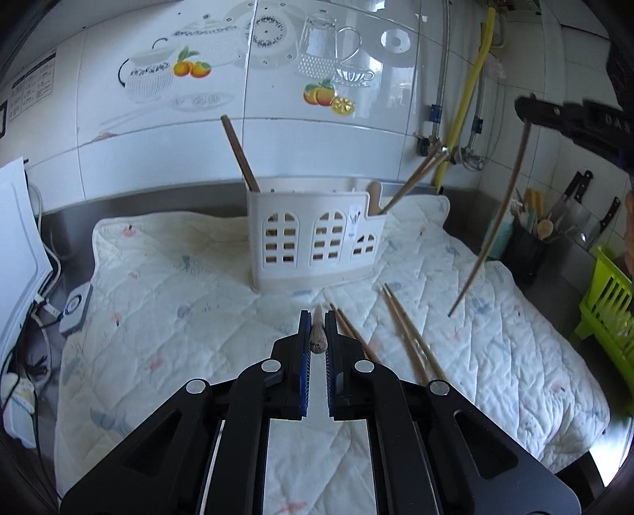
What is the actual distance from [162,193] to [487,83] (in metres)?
0.826

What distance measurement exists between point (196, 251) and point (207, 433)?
38.6 cm

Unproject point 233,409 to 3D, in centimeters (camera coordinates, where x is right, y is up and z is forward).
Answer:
(-2.4, -4.3, 5.5)

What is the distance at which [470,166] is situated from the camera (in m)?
0.491

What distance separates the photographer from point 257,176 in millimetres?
413

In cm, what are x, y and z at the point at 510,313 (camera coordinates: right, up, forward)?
(33.7, -10.2, 32.6)

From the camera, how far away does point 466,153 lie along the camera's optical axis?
490 millimetres

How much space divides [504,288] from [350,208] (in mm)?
359

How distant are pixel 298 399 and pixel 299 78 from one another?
1.444 ft

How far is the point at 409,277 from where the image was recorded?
1.302ft

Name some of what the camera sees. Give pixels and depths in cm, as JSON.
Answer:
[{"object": "quilt", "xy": [158, 316], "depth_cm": 26.0}, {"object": "holder", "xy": [312, 241], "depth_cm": 31.0}]

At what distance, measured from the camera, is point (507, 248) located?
0.486 metres

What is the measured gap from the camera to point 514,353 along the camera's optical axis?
253 mm

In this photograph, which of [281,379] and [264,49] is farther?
[264,49]

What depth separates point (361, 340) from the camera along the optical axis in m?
0.274

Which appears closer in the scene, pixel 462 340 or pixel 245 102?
pixel 462 340

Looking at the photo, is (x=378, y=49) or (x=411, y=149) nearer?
(x=378, y=49)

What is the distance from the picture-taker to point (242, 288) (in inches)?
13.03
